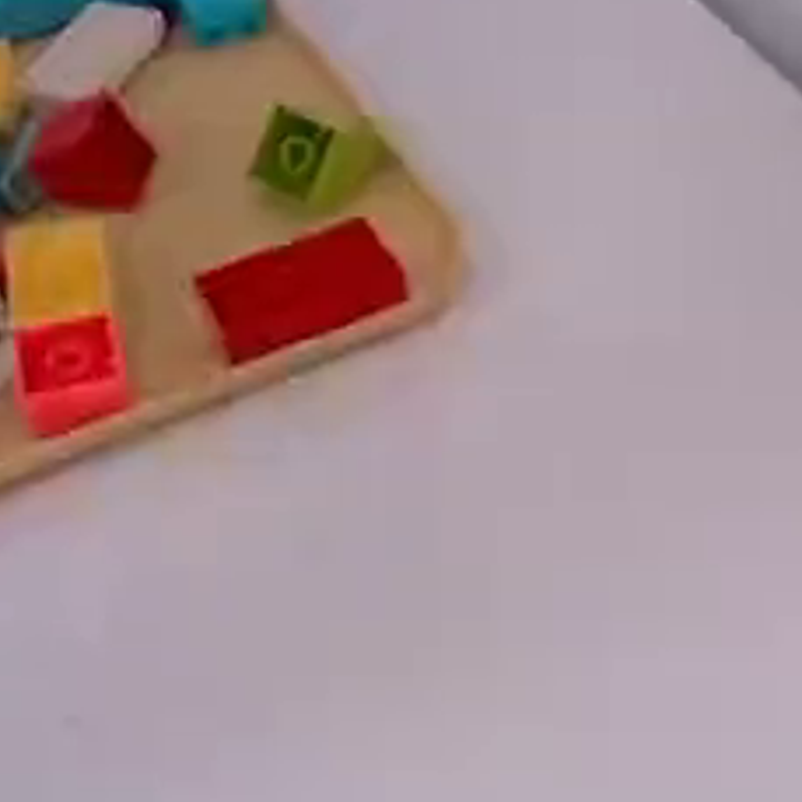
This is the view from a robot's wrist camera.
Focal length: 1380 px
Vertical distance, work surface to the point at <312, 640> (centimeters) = 0.0
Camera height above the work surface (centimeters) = 34.7
